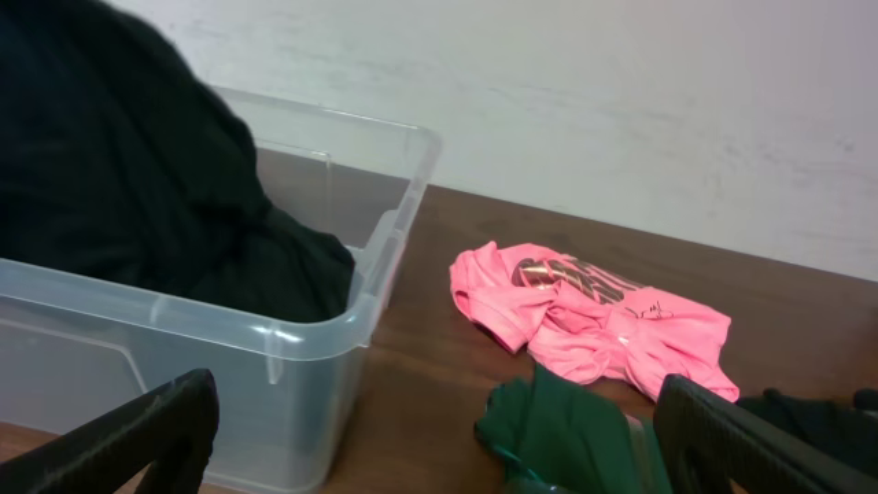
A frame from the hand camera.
Operator: From the viewpoint of someone looking back toward the camera, is the green garment near (571, 445) on their left or right?
Robot: Left
Operator: When the pink shirt near (598, 324) is dragged toward the photo's centre, which side of it leads, left or right?
Robot: Left
